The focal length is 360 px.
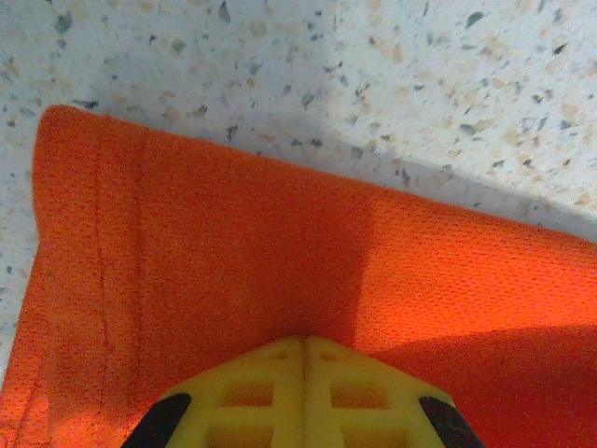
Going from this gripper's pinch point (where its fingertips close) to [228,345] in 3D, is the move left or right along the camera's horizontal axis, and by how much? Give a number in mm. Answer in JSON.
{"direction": "left", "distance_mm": 18}

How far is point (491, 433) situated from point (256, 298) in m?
0.07

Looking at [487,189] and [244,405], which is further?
[487,189]

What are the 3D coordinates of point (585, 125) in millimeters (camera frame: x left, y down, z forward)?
(-74, -25, 93)

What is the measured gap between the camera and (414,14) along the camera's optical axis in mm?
83

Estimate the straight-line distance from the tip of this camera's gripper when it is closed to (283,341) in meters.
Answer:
0.01

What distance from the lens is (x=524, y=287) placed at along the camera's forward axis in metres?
0.09

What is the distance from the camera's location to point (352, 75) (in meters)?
0.08

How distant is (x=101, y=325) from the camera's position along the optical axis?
0.258ft

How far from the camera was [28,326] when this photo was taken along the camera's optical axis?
8.2cm

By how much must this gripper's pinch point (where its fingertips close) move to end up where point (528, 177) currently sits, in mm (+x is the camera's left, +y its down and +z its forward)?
(-59, -46, 1)

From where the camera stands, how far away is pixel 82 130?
2.82 inches

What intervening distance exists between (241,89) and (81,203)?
0.137 feet

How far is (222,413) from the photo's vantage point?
0.06 m

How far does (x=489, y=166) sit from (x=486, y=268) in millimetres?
27

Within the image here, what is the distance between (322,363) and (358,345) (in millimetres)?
15

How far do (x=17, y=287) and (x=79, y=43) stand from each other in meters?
0.06

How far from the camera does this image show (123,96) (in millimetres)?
80

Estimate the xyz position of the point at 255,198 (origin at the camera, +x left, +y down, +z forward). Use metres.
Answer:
(0.009, -0.005, 0.077)

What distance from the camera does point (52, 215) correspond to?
0.07 meters

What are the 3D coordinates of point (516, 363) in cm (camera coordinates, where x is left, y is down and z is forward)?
(-5.4, 3.5, 8.9)

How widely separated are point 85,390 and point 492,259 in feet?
0.32
